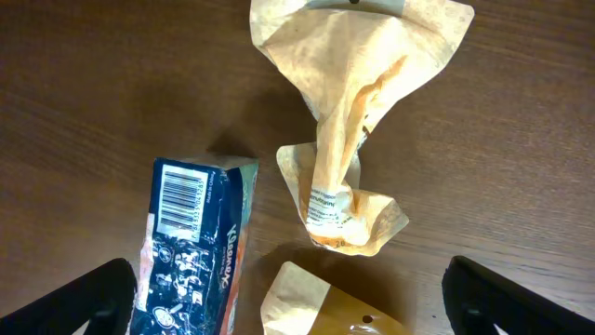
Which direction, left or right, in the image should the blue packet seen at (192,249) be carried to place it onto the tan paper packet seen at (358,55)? right
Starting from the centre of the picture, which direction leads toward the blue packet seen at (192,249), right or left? left
